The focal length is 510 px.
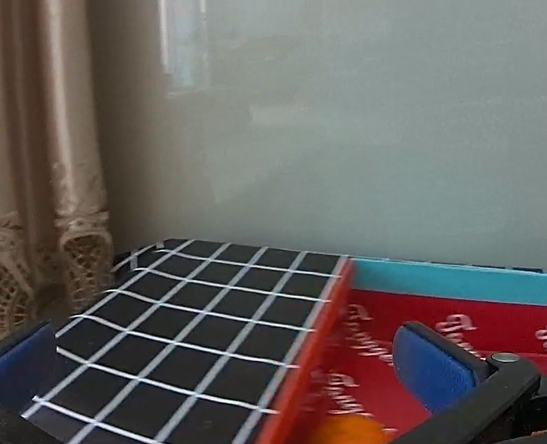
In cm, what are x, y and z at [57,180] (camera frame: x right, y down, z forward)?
(-23.3, -4.4, 52.2)

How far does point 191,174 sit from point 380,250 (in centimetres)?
22.2

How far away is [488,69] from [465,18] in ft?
0.171

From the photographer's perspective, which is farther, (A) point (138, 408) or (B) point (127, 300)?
(B) point (127, 300)

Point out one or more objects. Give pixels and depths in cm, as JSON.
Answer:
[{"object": "beige curtain", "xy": [7, 36], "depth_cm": 45.6}, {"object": "table", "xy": [200, 319], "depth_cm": 37.3}, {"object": "orange", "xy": [348, 439], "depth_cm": 19.0}, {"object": "open box", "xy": [468, 284], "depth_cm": 31.0}]

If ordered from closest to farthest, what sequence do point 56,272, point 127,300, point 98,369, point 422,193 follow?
point 98,369 → point 127,300 → point 422,193 → point 56,272

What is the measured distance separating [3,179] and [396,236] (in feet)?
1.340

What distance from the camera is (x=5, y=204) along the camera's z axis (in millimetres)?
480

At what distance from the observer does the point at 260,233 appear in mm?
561

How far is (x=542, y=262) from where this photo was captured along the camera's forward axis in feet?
1.549

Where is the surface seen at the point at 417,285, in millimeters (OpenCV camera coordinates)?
(93, 41, 319)

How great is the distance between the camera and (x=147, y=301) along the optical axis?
396mm

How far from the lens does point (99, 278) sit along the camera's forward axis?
1.812 ft

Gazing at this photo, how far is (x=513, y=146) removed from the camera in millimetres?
455

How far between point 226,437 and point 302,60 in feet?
1.217

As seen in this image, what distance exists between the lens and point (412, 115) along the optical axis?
1.568ft

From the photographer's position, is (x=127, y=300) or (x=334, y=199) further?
(x=334, y=199)

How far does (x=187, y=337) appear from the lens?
347 millimetres
